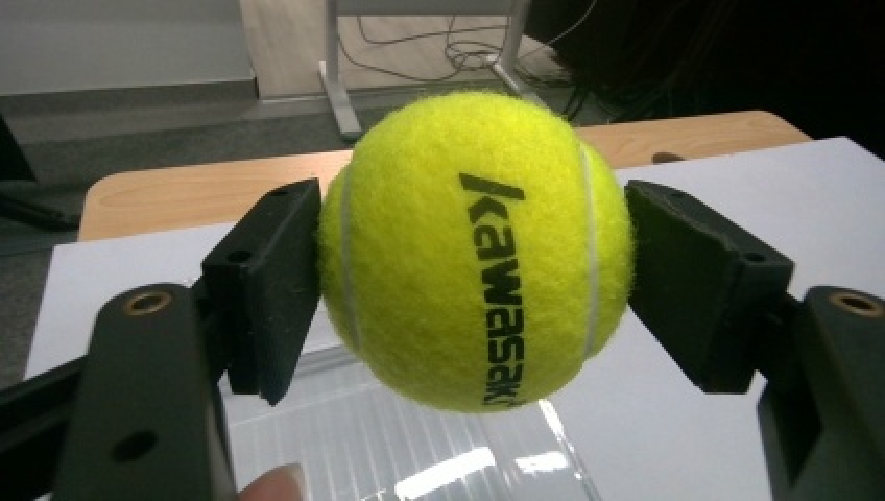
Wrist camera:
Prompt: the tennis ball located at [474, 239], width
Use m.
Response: roughly 0.053 m

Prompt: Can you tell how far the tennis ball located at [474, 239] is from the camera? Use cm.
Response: It's 6.3 cm away.

